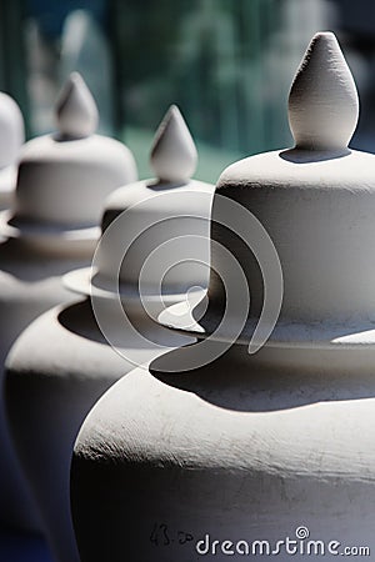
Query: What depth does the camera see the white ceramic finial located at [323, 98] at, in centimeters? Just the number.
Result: 89.2
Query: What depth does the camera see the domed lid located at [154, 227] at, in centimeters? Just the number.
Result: 112.4
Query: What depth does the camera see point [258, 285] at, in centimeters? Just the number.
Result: 88.2
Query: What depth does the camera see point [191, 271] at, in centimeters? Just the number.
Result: 112.7
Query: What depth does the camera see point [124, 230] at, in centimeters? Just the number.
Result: 113.1
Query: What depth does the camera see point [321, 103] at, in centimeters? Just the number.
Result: 89.2
